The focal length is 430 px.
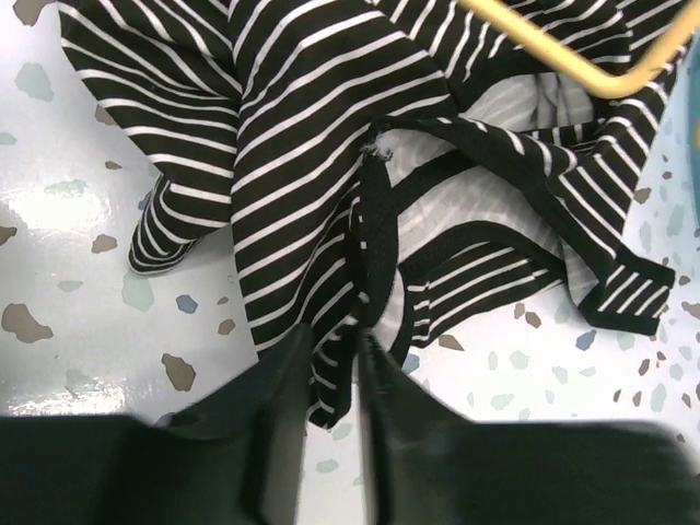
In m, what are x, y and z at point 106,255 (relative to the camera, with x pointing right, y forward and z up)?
(-0.108, 0.182, 0.005)

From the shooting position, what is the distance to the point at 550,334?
27.0 cm

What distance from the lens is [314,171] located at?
146 mm

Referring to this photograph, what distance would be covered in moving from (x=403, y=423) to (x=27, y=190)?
7.20 inches

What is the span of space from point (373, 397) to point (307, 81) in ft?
0.340

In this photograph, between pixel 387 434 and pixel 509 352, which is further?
pixel 509 352

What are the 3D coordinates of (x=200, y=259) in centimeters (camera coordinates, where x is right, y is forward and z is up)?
(-7.2, 19.5, 0.3)

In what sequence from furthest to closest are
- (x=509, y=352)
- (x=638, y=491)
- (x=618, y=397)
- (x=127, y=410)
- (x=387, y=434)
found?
(x=618, y=397)
(x=509, y=352)
(x=127, y=410)
(x=387, y=434)
(x=638, y=491)

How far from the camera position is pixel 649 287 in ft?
0.901

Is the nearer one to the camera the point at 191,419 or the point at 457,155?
the point at 191,419

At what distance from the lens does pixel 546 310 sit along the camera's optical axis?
0.883 ft

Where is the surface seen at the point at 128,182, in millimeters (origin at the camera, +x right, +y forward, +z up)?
(-100, 185, 37)

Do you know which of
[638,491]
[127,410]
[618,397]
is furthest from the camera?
[618,397]

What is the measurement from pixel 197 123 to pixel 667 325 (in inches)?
13.44

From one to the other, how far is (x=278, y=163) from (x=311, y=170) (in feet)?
0.037

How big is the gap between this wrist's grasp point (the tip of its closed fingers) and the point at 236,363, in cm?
7.5

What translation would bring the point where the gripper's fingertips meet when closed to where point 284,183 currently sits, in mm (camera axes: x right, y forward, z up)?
(-16, -3, 53)

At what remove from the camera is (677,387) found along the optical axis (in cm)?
31.4

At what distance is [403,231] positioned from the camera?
0.178 metres

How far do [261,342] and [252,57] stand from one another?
100 mm

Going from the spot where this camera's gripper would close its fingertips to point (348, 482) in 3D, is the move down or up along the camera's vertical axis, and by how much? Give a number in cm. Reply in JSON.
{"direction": "down", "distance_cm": 8.8}

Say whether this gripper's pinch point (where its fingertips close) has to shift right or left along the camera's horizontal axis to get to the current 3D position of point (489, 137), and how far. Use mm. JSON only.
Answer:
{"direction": "right", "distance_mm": 59}

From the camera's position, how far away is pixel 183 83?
16.4cm

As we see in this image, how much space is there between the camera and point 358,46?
0.144m

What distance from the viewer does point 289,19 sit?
0.446 ft

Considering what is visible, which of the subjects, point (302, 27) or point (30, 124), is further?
point (30, 124)

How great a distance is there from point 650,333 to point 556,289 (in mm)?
71
